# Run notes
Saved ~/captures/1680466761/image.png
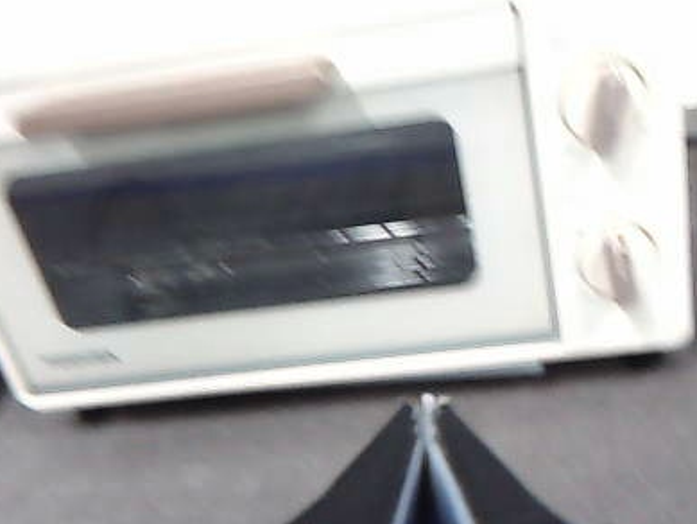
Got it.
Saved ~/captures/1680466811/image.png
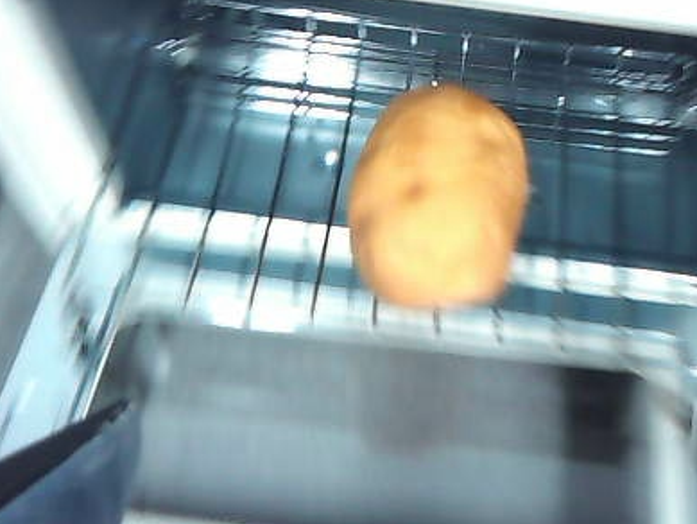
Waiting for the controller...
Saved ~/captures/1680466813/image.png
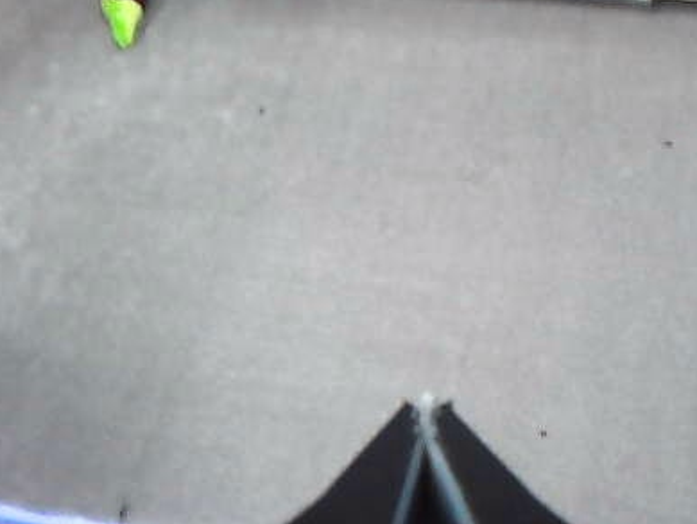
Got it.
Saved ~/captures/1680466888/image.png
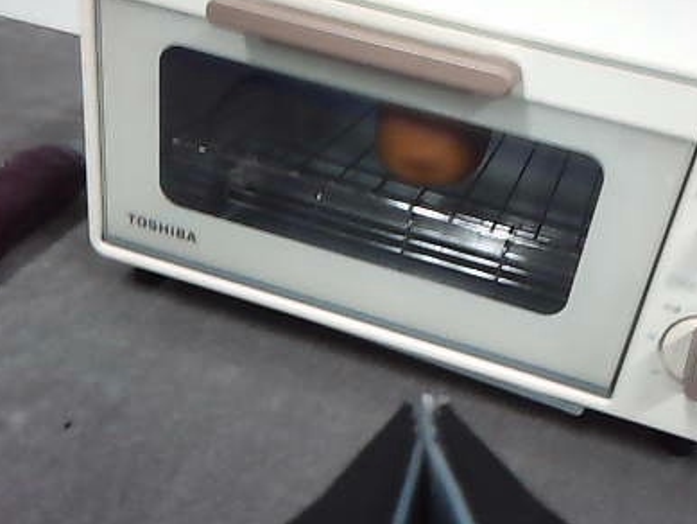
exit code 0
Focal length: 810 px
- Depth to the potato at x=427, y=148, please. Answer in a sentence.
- The range from the camera to the potato at x=427, y=148 is 375 mm.
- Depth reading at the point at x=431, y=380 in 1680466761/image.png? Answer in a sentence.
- Along the camera's viewing axis, the point at x=431, y=380 in 1680466761/image.png is 445 mm out.
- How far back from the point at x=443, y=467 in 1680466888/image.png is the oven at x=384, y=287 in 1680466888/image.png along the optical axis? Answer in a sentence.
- Measured from the camera, the oven at x=384, y=287 in 1680466888/image.png sits behind the point at x=443, y=467 in 1680466888/image.png by 312 mm.
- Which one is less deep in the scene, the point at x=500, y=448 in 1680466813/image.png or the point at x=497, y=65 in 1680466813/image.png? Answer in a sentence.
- Between the point at x=500, y=448 in 1680466813/image.png and the point at x=497, y=65 in 1680466813/image.png, the lens is nearest to the point at x=500, y=448 in 1680466813/image.png.
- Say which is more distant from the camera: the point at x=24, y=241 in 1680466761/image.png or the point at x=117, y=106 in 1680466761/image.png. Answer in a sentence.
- Between the point at x=24, y=241 in 1680466761/image.png and the point at x=117, y=106 in 1680466761/image.png, the object deeper in the scene is the point at x=24, y=241 in 1680466761/image.png.
